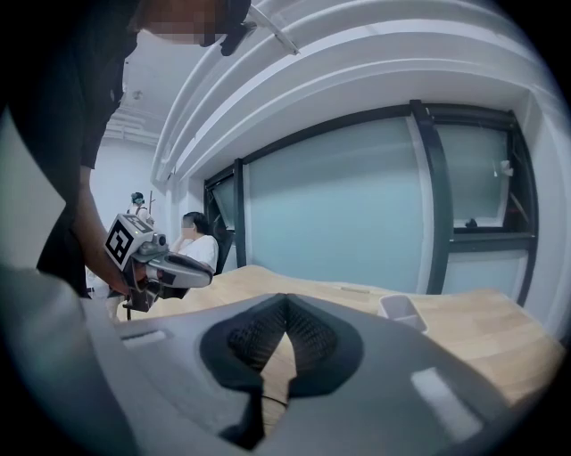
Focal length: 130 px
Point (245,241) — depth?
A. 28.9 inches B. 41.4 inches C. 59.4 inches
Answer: C. 59.4 inches
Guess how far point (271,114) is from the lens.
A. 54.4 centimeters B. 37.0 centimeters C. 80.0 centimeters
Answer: C. 80.0 centimeters
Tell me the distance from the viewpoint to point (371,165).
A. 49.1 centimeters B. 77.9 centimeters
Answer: B. 77.9 centimeters
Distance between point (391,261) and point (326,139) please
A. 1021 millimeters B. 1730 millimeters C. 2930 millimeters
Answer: A. 1021 millimeters
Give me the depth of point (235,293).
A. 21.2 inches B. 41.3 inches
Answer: A. 21.2 inches
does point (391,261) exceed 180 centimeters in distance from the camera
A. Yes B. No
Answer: B. No
